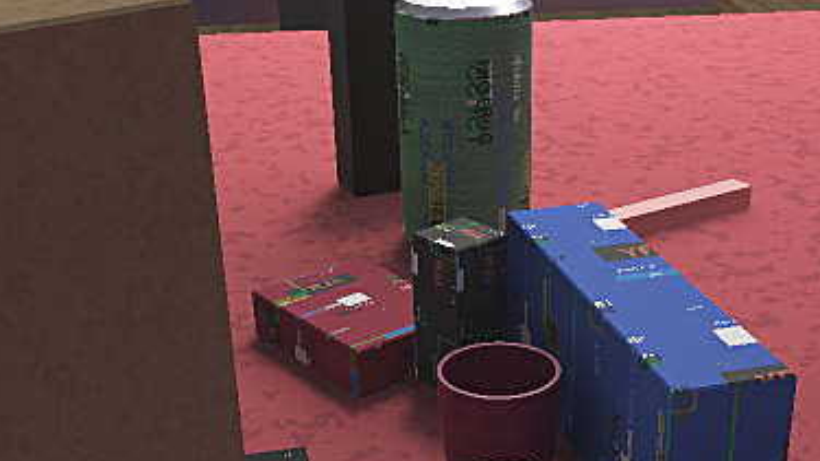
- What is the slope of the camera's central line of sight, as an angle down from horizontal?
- approximately 21°
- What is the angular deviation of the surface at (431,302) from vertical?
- approximately 0°
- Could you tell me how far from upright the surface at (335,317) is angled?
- approximately 90°
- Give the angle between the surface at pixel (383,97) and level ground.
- approximately 90°
